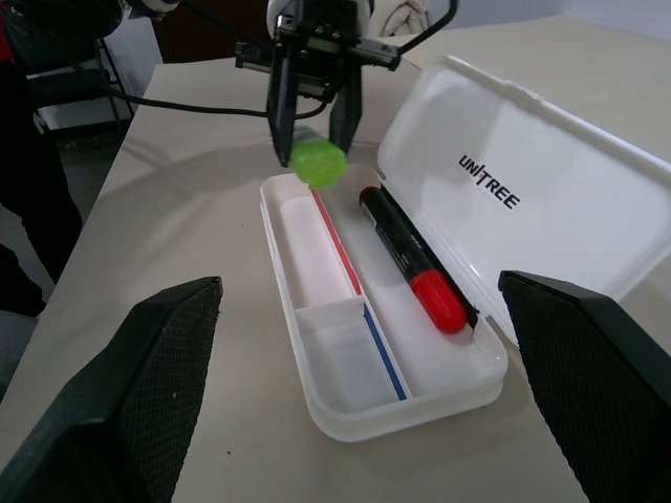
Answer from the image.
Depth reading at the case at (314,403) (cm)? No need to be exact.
17 cm.
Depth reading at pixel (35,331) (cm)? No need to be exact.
22 cm.
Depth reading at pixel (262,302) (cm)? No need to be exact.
23 cm.
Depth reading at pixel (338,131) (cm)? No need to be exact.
26 cm.
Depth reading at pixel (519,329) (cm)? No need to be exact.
9 cm.
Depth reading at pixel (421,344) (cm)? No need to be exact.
20 cm.
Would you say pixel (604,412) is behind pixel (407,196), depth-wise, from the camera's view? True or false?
False.
